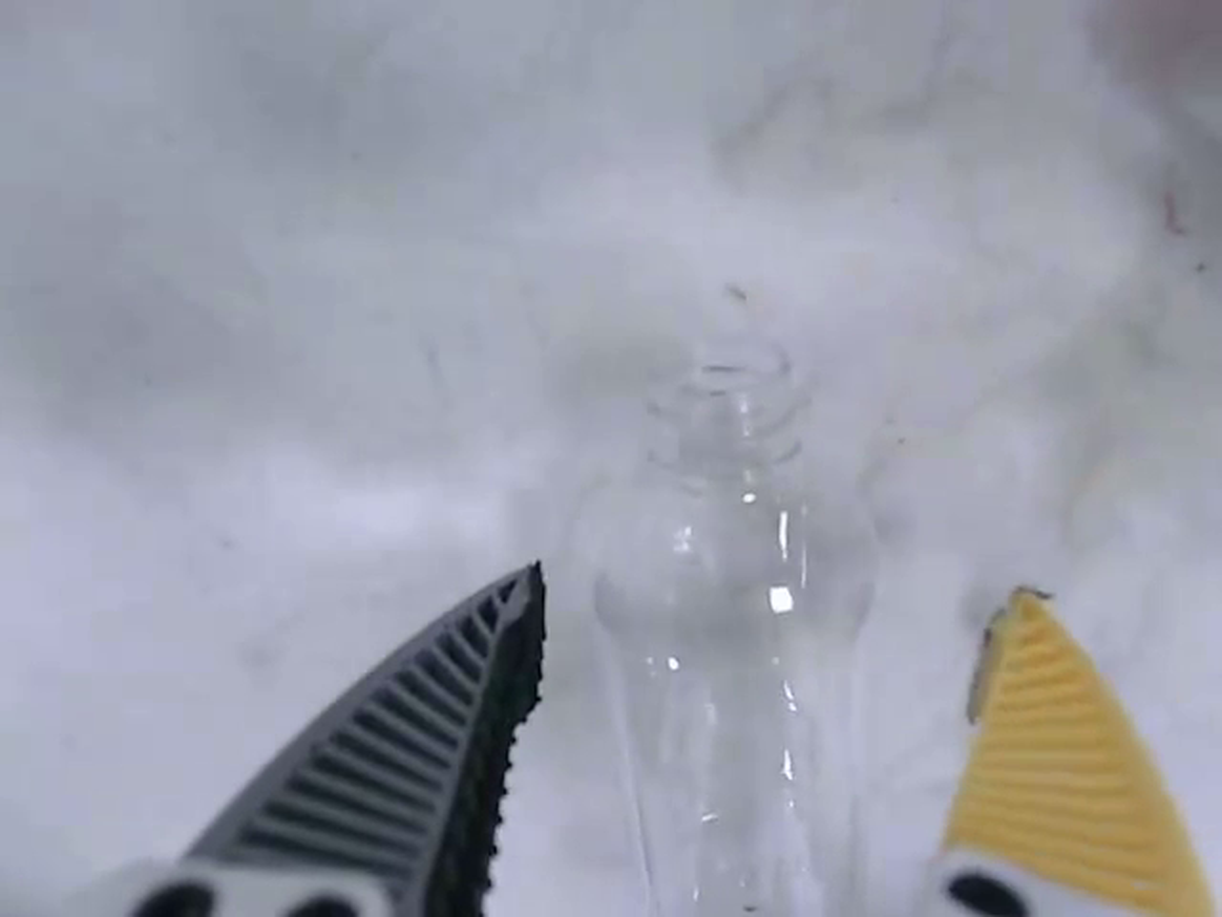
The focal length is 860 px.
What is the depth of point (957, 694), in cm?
16.6
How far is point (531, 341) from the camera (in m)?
0.135
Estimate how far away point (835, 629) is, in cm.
15.9
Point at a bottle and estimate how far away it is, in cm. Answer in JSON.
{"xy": [732, 568], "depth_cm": 15.3}
